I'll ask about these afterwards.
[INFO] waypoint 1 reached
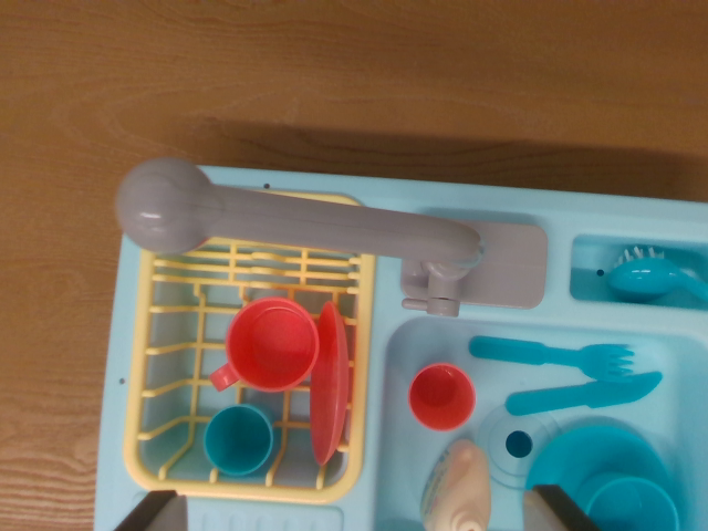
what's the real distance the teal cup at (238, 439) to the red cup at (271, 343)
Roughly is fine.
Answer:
0.07 meters
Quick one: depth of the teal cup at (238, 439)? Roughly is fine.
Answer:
0.44 meters
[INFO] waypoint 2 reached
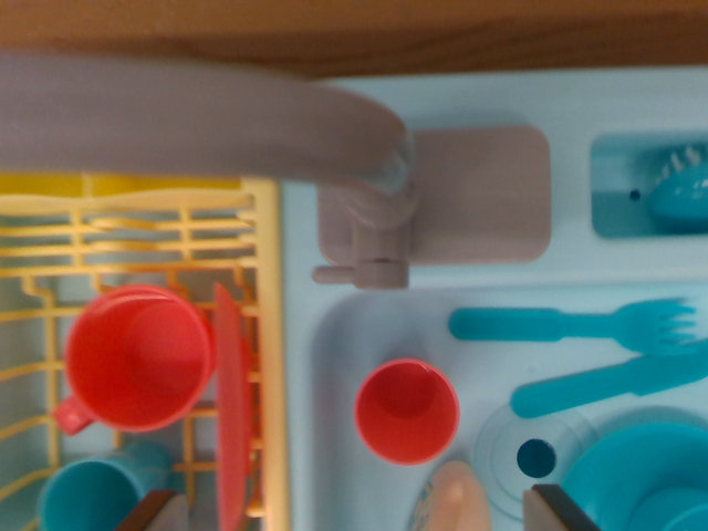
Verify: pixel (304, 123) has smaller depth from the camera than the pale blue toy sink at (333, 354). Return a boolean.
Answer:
true
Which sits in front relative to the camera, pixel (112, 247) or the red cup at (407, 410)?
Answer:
pixel (112, 247)
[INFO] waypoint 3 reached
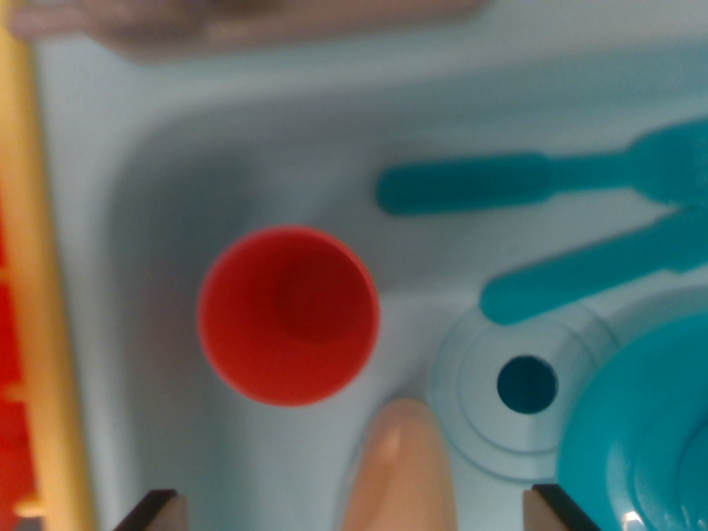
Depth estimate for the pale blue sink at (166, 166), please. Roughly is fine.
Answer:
0.16 meters
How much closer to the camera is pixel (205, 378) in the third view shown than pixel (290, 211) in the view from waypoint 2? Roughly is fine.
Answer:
0.06 meters
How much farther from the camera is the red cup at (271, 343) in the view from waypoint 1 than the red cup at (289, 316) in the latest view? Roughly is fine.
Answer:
0.26 meters
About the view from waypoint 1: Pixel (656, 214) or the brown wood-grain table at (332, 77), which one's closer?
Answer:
pixel (656, 214)
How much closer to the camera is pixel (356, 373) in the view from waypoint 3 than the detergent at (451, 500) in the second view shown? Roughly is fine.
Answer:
0.12 meters
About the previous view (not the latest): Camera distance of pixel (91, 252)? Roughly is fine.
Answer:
0.29 meters
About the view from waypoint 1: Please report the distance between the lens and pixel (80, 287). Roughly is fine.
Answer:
0.52 meters
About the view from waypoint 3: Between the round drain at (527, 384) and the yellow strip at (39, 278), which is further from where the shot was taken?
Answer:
the round drain
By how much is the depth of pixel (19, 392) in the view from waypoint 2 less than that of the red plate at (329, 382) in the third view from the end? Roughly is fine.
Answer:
0.10 meters
